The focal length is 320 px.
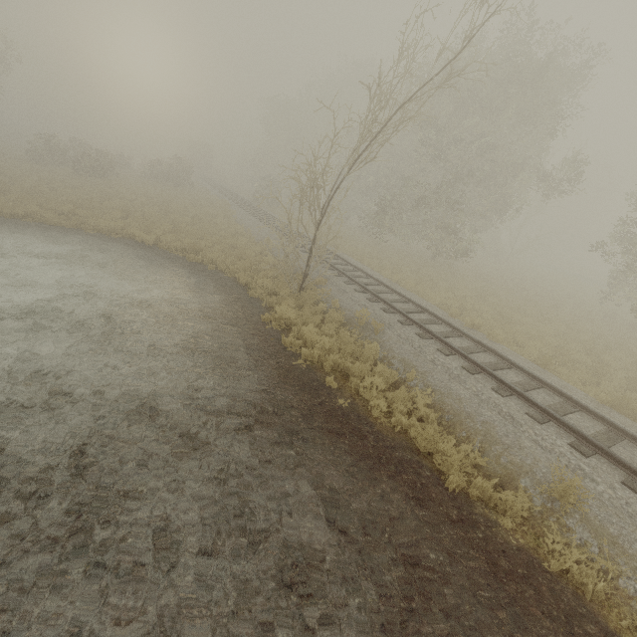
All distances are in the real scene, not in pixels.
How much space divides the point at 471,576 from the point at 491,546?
0.74 meters

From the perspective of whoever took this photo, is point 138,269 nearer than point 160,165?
Yes

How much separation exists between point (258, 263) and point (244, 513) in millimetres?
12735

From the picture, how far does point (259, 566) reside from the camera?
435cm

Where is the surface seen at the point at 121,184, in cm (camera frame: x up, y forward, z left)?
(1166, 2773, 1712)

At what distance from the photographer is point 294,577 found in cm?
432

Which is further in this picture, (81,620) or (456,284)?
(456,284)

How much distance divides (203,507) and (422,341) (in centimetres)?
784

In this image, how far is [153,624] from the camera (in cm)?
363

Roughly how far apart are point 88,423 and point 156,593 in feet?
10.9

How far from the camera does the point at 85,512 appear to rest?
452 cm

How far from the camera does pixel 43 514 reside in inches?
173

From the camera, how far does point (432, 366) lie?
9.32m

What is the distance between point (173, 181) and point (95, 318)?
33629 millimetres

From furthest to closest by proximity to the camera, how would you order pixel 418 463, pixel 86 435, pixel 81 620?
pixel 418 463 → pixel 86 435 → pixel 81 620

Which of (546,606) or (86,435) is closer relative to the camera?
(546,606)

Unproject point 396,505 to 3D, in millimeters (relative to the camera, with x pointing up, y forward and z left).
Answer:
(-3289, 5613, -1377)

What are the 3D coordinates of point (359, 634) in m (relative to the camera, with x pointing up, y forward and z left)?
(-3.89, 3.92, -0.51)

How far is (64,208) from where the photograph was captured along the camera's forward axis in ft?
53.6

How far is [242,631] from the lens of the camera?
373cm

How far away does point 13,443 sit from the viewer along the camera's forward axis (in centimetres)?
521

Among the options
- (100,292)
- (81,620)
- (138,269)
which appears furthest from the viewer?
(138,269)

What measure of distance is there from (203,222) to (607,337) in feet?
81.9
